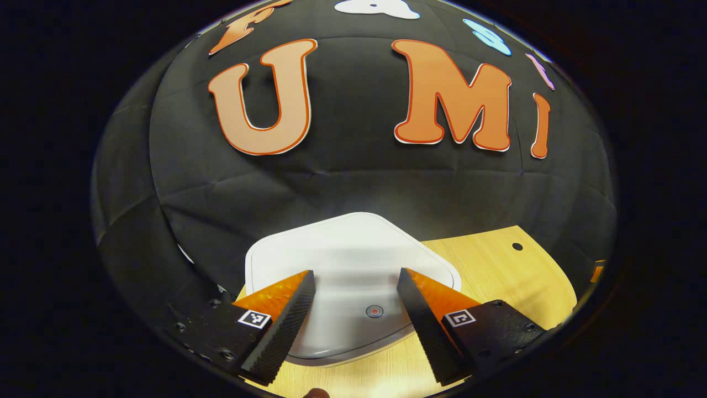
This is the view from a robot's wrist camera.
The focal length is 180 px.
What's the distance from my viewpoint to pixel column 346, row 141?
About 366 mm
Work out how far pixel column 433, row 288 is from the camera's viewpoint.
About 111 mm
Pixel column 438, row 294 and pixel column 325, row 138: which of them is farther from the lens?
Pixel column 325, row 138
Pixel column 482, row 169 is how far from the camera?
About 395 mm
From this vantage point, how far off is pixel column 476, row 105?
About 284 mm
